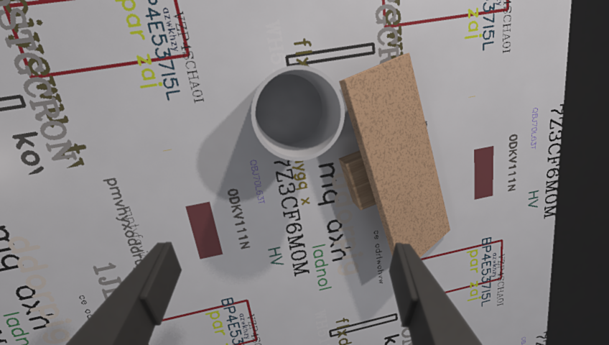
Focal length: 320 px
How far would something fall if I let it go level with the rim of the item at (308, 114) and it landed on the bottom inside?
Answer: 0.06 meters
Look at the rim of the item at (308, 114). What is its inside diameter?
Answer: 0.06 meters
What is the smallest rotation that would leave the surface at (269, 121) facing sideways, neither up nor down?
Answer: 90 degrees
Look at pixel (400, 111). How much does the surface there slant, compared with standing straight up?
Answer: 65 degrees
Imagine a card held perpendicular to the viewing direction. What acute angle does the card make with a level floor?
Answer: 17 degrees
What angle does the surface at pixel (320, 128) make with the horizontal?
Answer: 89 degrees
